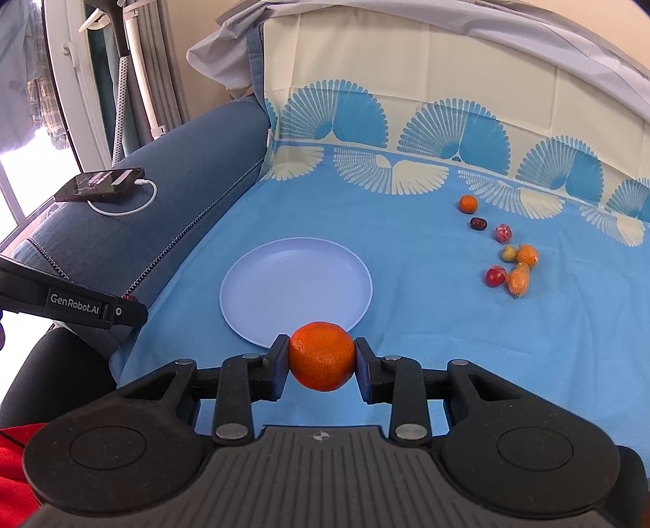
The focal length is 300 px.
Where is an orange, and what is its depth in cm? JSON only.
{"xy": [321, 349], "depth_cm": 13.0}
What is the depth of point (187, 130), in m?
0.543
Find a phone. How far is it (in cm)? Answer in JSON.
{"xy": [102, 186], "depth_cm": 35.4}
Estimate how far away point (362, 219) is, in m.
0.551
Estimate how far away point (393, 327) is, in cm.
37.3
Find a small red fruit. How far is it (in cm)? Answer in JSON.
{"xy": [495, 275], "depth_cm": 40.1}
